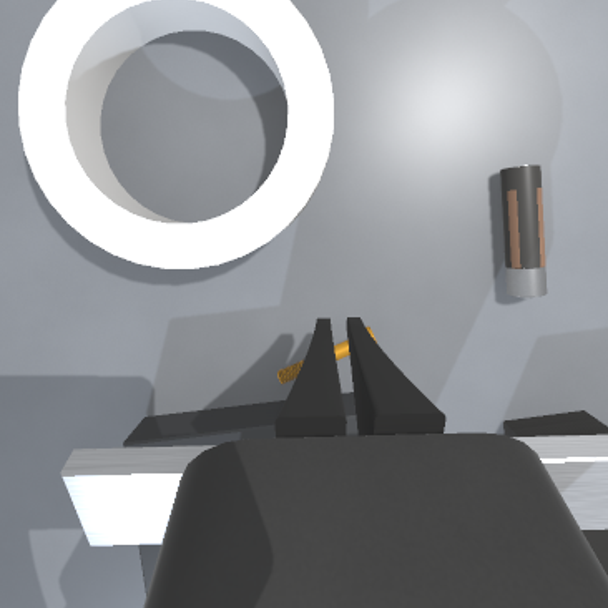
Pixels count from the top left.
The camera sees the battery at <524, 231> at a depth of 6.2 inches.
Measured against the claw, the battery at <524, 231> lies right.
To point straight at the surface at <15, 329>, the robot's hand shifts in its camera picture down.
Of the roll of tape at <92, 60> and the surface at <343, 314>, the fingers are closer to the surface at <343, 314>.
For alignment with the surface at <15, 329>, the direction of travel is left.
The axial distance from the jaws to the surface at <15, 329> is 1.1 inches.
